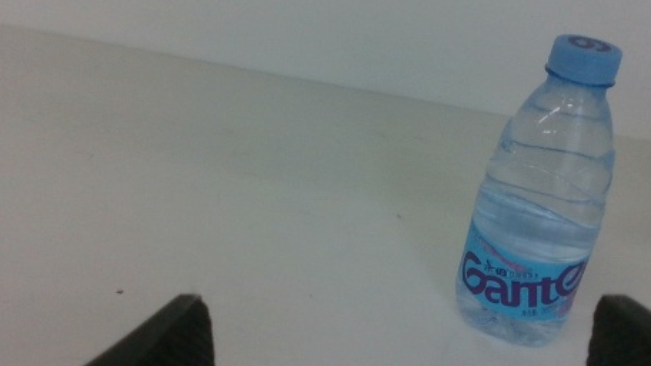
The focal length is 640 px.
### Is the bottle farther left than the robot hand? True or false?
False.

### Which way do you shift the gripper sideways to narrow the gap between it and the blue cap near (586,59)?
Right.

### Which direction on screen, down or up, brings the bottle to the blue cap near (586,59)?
Up.

